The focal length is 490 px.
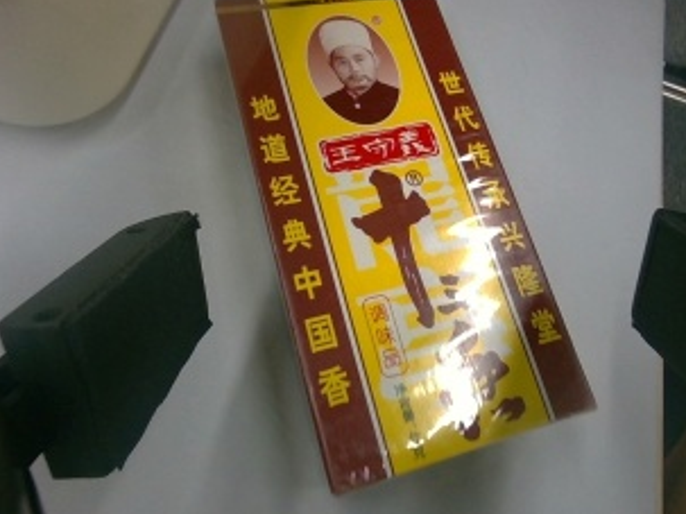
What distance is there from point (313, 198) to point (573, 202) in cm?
8.4

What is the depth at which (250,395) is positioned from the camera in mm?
119

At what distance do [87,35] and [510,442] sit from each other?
0.451ft

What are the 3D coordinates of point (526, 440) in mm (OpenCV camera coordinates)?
(46, 46, 120)

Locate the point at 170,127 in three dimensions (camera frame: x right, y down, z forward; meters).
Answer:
(-0.047, -0.036, 0.141)

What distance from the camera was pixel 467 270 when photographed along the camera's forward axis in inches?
4.27

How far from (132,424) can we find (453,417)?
5.9cm

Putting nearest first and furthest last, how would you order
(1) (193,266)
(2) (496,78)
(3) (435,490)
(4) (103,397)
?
(4) (103,397) < (1) (193,266) < (3) (435,490) < (2) (496,78)

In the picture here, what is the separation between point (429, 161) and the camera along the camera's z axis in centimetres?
11.7

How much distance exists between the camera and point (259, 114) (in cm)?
11.8

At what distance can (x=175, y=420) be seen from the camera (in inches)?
4.56

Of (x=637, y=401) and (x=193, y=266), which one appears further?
(x=637, y=401)

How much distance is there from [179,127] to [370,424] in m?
0.097

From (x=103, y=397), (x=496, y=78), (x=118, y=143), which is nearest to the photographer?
(x=103, y=397)

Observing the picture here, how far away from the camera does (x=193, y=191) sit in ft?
0.445

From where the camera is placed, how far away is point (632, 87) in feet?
0.538

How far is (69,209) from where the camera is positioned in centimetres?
13.1

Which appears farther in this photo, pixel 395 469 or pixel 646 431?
pixel 646 431

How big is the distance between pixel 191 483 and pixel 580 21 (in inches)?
7.52

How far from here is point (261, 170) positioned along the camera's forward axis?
113 millimetres

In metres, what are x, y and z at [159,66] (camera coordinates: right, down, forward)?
(-0.053, -0.055, 0.148)

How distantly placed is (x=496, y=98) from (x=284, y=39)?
0.234 ft

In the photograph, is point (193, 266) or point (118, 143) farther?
point (118, 143)
